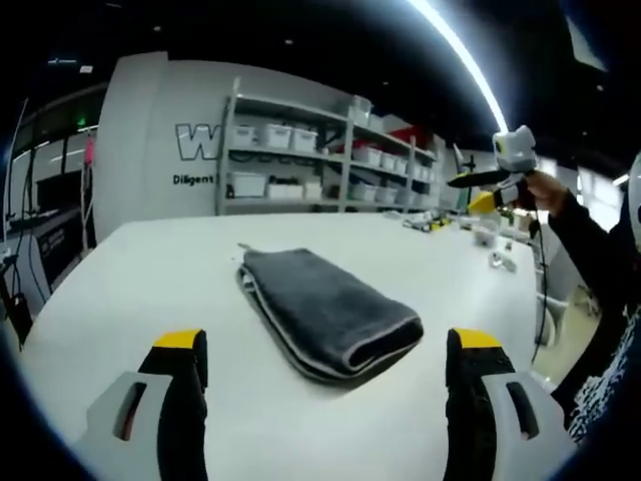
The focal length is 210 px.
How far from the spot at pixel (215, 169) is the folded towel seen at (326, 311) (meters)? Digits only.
2.75

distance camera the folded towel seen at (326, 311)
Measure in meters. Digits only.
0.28

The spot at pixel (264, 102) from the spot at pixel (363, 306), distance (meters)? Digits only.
2.49

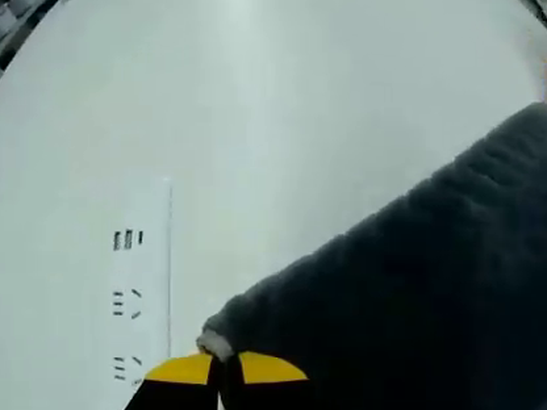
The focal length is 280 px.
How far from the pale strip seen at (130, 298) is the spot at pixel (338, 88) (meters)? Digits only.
0.20

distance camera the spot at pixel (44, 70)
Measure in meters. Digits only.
0.32

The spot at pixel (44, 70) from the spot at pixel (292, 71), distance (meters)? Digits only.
0.44

